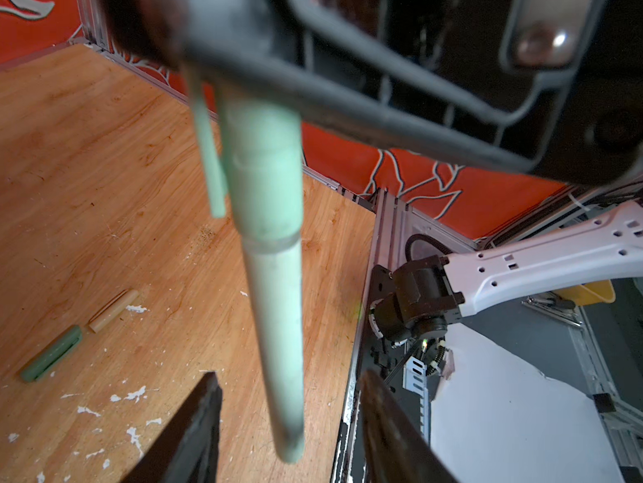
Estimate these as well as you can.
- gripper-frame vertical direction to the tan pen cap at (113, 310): down
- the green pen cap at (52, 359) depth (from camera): 28.7 centimetres
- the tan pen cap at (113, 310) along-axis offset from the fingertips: 18.8 centimetres
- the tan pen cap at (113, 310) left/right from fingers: 20.2 centimetres left
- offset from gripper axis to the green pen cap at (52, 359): 24.1 centimetres left, 15.6 centimetres down
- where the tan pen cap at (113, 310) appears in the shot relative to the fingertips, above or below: above
